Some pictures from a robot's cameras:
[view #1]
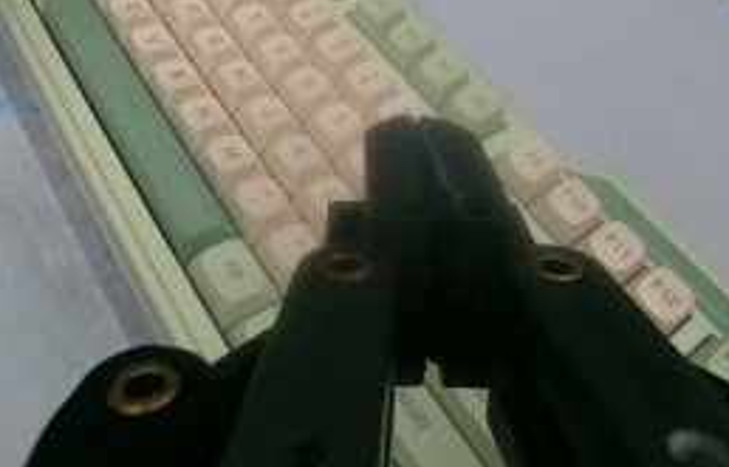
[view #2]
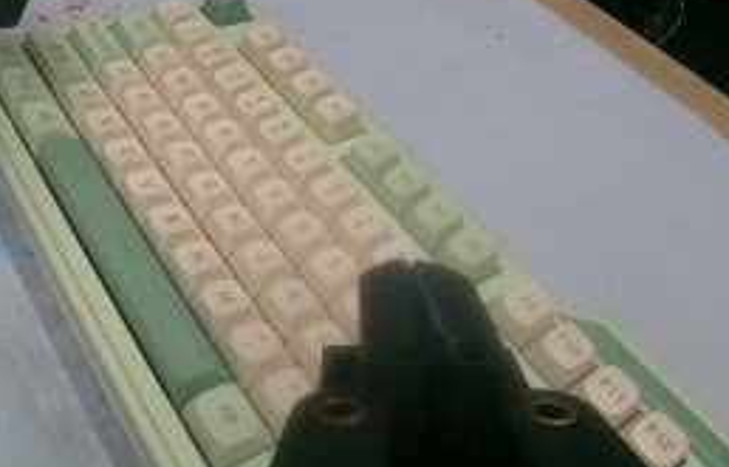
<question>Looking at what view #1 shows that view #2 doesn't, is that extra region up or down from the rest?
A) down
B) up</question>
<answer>A</answer>
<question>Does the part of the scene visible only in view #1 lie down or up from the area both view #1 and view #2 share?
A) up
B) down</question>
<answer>B</answer>
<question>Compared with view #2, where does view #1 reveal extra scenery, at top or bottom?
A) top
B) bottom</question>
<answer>B</answer>
